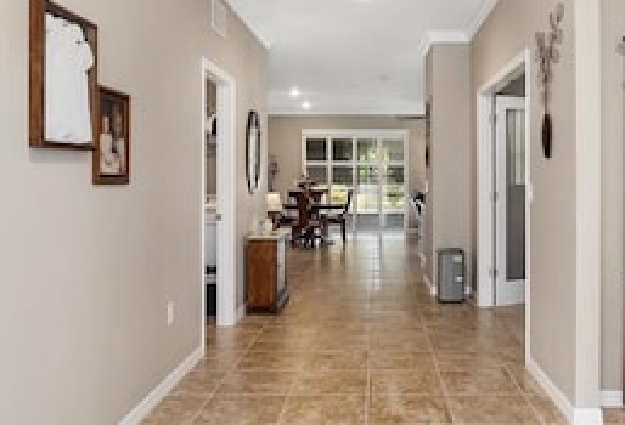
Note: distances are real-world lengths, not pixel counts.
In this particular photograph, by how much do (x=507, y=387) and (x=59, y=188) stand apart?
8.55ft

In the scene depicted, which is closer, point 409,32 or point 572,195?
point 572,195

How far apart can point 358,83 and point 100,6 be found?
6.85 meters

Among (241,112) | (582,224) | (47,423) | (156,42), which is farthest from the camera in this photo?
(241,112)

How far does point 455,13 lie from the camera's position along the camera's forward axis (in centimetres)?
517

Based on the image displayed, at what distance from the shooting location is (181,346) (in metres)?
3.88

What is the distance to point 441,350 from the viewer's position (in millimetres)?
4357

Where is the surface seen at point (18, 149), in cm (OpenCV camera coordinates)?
(-94, -22, 212)

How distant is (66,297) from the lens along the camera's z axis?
97.0 inches

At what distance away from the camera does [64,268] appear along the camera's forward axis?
2.44 metres

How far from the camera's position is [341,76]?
858cm

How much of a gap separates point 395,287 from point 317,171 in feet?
22.9

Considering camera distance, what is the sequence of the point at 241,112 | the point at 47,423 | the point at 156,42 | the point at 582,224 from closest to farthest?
the point at 47,423
the point at 582,224
the point at 156,42
the point at 241,112

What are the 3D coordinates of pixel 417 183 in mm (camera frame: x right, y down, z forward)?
(2331, -689, 13198)

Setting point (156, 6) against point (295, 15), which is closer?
point (156, 6)

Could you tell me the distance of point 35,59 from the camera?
6.97 ft

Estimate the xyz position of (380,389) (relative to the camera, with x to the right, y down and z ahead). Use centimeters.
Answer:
(41, 99, 361)

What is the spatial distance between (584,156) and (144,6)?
2277mm

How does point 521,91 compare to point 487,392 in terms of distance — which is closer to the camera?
point 487,392

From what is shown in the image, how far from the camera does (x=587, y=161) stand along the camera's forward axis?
2.77 m

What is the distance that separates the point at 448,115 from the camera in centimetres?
600

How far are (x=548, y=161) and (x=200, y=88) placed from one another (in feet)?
7.41

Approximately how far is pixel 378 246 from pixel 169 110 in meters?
7.42
